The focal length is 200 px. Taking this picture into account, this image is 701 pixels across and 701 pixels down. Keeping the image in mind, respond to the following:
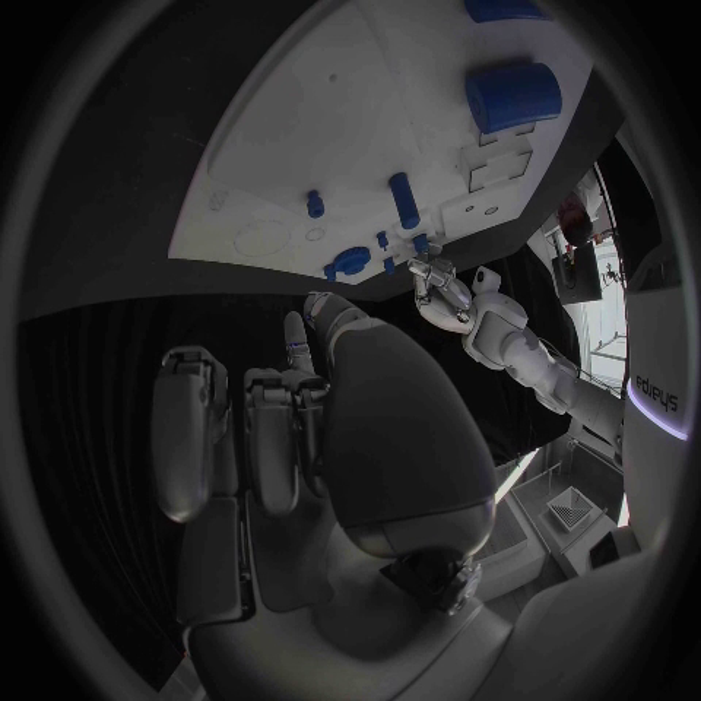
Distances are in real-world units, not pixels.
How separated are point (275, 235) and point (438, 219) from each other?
0.229m

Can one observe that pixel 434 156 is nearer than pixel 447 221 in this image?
Yes

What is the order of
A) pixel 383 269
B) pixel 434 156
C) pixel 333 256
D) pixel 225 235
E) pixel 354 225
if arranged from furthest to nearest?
pixel 383 269 > pixel 333 256 > pixel 354 225 > pixel 225 235 > pixel 434 156

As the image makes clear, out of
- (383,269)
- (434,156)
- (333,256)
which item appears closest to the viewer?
(434,156)

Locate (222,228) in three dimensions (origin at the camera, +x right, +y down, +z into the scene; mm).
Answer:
(-116, -93, 151)

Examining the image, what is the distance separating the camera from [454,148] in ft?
0.406

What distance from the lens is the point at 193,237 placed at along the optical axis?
0.466 feet

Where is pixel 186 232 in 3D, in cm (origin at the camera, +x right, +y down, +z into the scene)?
(-14.5, -8.6, 13.2)

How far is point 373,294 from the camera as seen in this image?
2.313 ft

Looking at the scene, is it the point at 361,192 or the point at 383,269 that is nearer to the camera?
the point at 361,192

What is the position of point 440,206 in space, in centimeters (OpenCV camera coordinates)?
(12.5, -15.1, 21.3)

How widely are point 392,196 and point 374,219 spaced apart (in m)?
0.063

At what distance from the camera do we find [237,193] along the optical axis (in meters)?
0.123

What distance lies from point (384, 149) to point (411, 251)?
266 millimetres

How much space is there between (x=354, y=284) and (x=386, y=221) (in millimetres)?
235

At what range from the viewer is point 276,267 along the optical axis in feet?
0.887

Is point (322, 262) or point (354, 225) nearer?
point (354, 225)

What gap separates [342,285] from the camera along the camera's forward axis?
473 mm

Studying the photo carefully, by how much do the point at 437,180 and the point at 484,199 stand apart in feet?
0.288

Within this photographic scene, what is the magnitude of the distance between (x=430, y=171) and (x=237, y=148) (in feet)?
0.562

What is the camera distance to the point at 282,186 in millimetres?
118

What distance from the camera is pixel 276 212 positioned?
0.531 ft

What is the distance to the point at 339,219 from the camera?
0.594 feet
